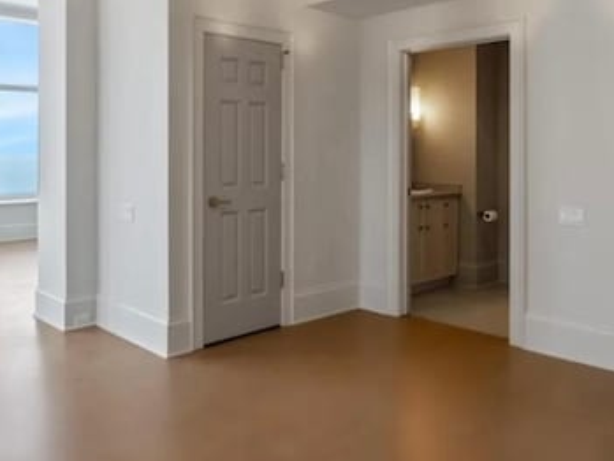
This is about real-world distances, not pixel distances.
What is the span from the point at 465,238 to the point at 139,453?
436 cm

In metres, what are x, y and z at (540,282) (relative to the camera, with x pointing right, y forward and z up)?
(1.59, 4.53, -0.34)

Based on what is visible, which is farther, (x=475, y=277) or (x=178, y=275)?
(x=475, y=277)

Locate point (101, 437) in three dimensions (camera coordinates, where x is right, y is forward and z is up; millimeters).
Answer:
(-995, 3174, -987)

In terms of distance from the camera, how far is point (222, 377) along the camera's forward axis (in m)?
4.00

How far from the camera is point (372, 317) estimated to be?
5.43 m

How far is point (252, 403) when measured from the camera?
3.61 metres

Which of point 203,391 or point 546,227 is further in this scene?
point 546,227

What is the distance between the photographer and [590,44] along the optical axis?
4.12m

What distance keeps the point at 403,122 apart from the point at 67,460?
357 cm

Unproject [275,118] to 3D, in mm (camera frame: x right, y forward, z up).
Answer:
(-246, 4878, 863)

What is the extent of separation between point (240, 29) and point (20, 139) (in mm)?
6504

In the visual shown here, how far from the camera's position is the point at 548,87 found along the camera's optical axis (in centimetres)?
435

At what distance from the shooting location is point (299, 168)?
5083 mm

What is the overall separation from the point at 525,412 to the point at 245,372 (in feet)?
5.35

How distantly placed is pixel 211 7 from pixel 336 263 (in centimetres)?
234

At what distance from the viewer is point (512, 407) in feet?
11.8

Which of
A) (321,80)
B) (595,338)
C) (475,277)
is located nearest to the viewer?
(595,338)

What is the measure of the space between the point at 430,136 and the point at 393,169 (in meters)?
1.57

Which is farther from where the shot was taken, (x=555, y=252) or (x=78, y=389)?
(x=555, y=252)

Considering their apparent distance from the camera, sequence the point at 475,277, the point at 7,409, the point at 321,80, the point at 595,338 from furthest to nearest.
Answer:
1. the point at 475,277
2. the point at 321,80
3. the point at 595,338
4. the point at 7,409

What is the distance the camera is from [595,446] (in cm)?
316

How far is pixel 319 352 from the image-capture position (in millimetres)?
4503
